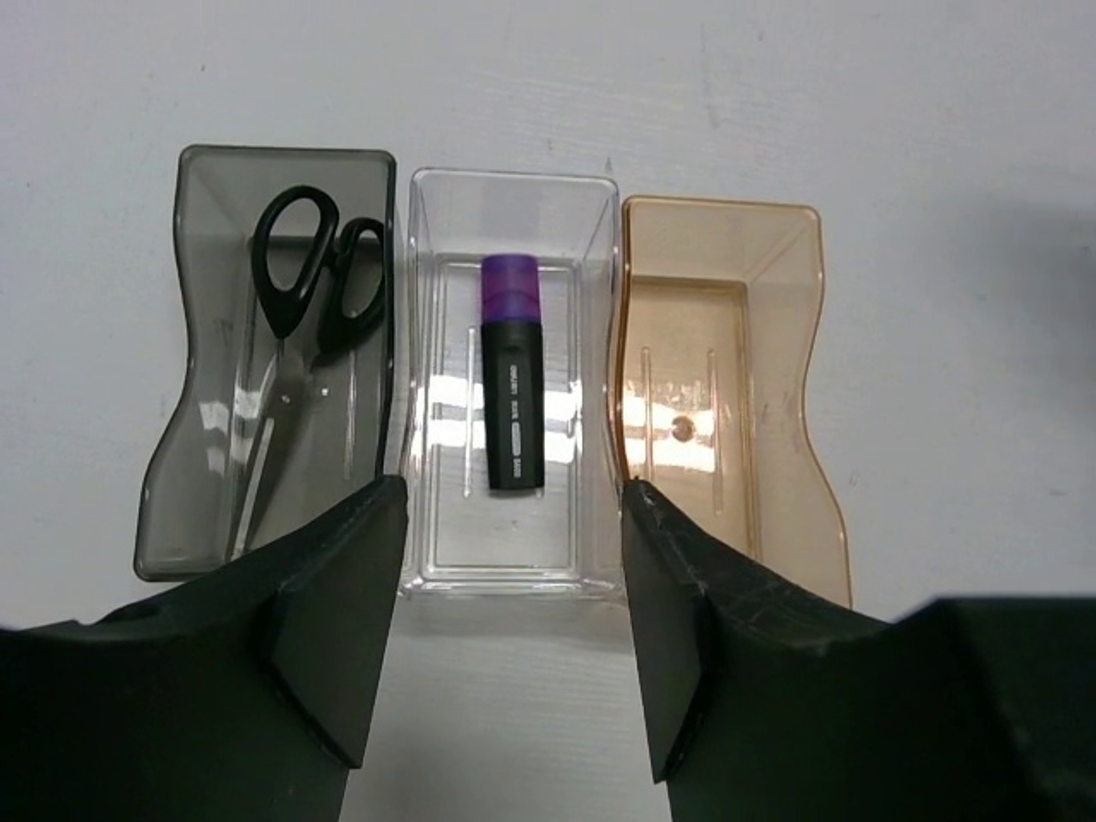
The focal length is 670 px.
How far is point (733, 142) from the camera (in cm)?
34.4
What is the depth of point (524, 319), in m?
0.295
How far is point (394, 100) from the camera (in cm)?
33.3
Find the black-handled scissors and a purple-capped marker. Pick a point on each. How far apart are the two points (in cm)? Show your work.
Black-handled scissors: pixel (339, 333), depth: about 29.2 cm
Purple-capped marker: pixel (511, 333), depth: about 29.3 cm
Gap in the image plane: about 7.4 cm
Depth gap = 29.3 - 29.2 = 0.1 cm
Straight-line distance = sqrt(gap in the image plane^2 + depth gap^2) = sqrt(7.4^2 + 0.1^2) = 7.4 cm
